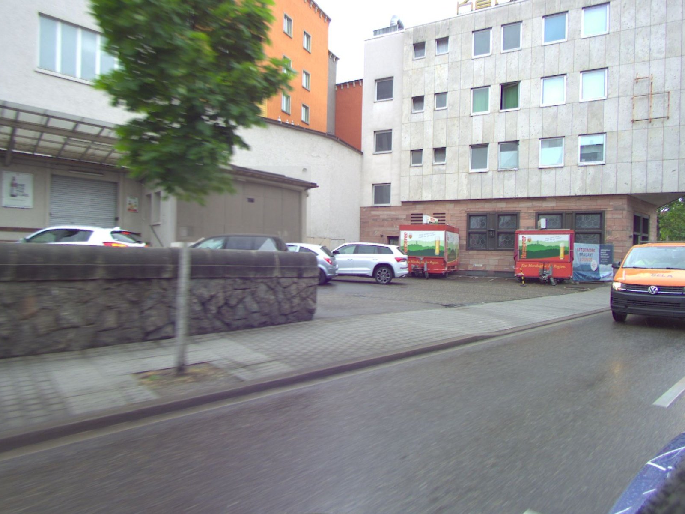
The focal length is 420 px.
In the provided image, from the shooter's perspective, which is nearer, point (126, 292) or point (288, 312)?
point (126, 292)

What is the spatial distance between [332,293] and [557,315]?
5.81m

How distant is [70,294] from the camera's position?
5506 mm

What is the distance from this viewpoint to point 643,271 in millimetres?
10293

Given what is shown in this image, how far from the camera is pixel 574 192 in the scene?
23.5 meters

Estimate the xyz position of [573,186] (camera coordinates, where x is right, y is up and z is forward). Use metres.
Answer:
(12.39, 3.66, 23.50)

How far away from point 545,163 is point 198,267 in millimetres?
22707

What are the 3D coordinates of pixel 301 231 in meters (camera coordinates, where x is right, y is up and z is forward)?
(-1.96, 1.16, 19.87)

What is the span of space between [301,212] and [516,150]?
13.5 m

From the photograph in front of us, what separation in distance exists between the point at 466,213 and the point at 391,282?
34.0 ft

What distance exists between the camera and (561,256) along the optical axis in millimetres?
20593

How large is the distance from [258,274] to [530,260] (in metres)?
17.2

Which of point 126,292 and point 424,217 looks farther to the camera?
point 424,217

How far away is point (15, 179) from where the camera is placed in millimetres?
15040

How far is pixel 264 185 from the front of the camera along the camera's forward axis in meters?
18.4

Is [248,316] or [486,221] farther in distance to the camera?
[486,221]

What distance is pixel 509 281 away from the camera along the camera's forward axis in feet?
68.6

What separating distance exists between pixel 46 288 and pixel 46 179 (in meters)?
13.3

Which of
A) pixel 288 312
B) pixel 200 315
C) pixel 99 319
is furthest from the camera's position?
pixel 288 312

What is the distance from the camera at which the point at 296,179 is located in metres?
23.3

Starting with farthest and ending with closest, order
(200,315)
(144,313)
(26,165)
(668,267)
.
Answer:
(26,165), (668,267), (200,315), (144,313)

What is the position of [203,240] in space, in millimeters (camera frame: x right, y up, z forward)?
(-4481, 503, 13397)

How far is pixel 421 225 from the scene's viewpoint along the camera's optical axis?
898 inches
